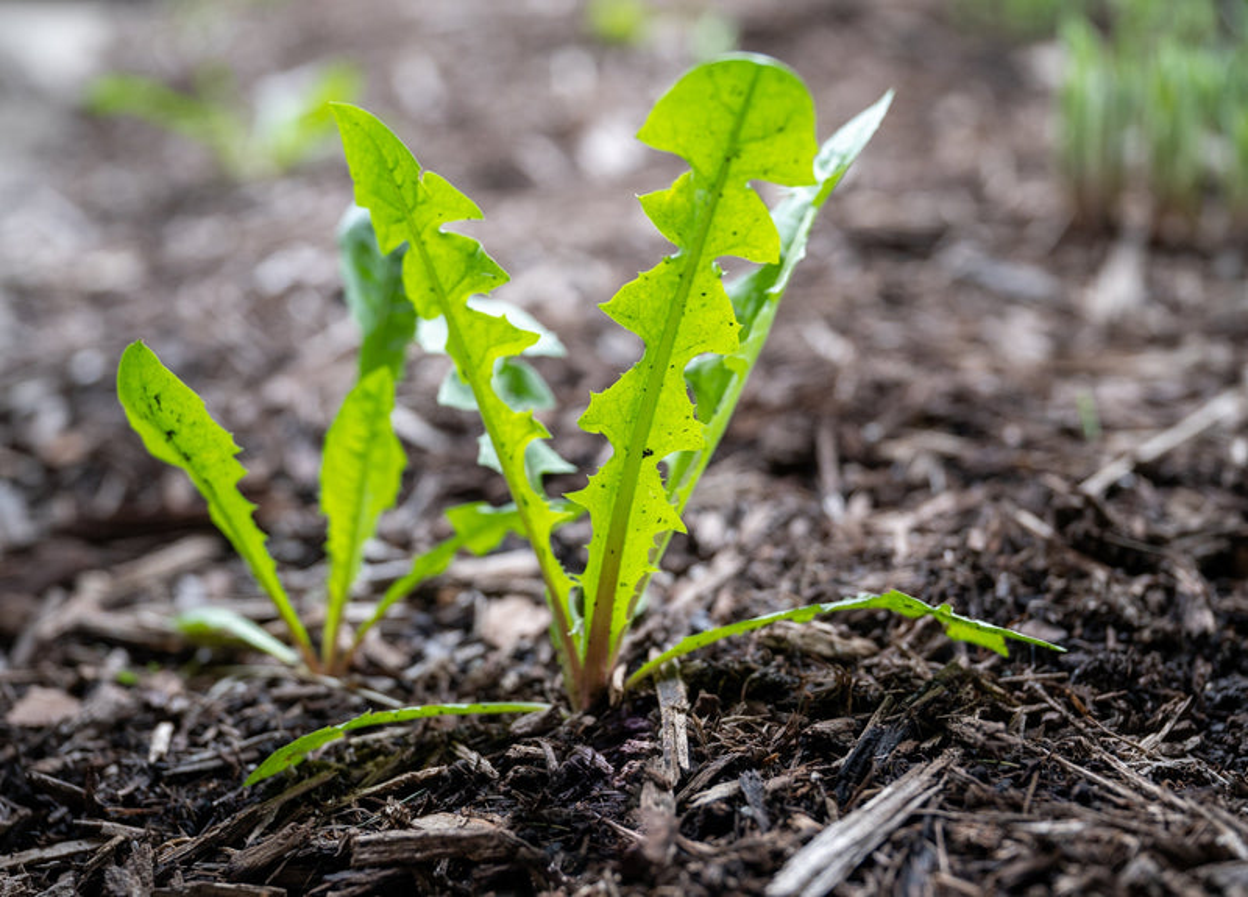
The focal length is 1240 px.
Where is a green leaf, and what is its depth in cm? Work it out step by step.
Pixel: (685, 309)
Edge pixels: (582, 698), (755, 56)
Size in the image = √((755 − 582)² + (698 − 56)²) = 665 px
Physical size ≈ 11.9 cm
Distance = focal length × physical size ÷ size in the image = 1240 × 11.9 ÷ 665 = 22.2 cm
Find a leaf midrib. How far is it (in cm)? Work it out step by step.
Pixel: (651, 393)
Edge pixels: (585, 641), (754, 70)
Size in the image = √((754 − 585)² + (641 − 70)²) = 595 px
Physical size ≈ 11.2 cm
Distance = focal length × physical size ÷ size in the image = 1240 × 11.2 ÷ 595 = 23.3 cm
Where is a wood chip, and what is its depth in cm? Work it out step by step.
Pixel: (442, 843)
Edge pixels: (353, 847), (538, 850)
Size in the image = √((538 − 353)² + (850 − 847)²) = 185 px
Physical size ≈ 3.3 cm
Distance = focal length × physical size ÷ size in the image = 1240 × 3.3 ÷ 185 = 22.1 cm
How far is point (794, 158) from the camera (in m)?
0.20
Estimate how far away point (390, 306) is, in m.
0.28
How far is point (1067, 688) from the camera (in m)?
0.24
